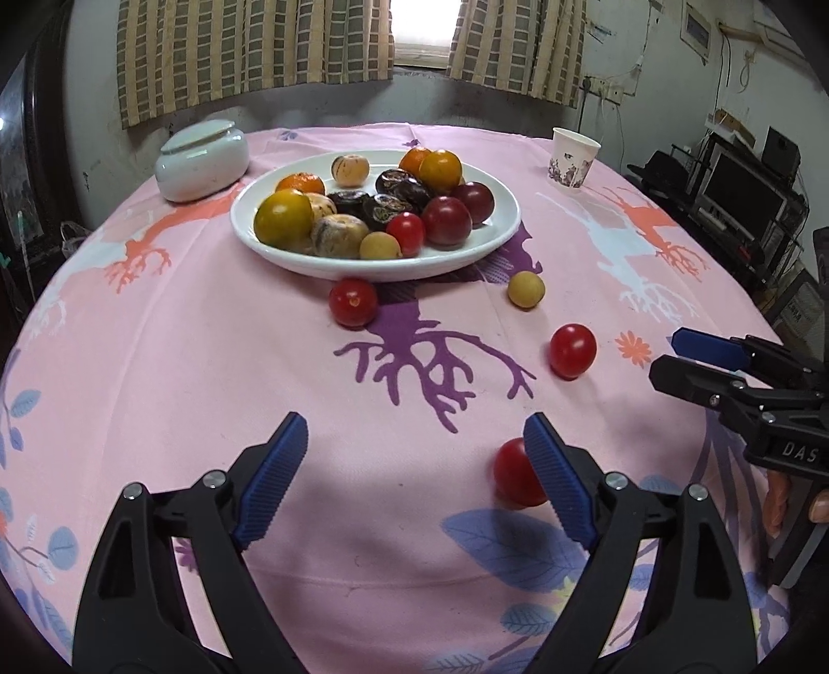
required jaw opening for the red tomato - 2.9 centimeters
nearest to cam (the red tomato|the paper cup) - the red tomato
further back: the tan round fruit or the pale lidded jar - the pale lidded jar
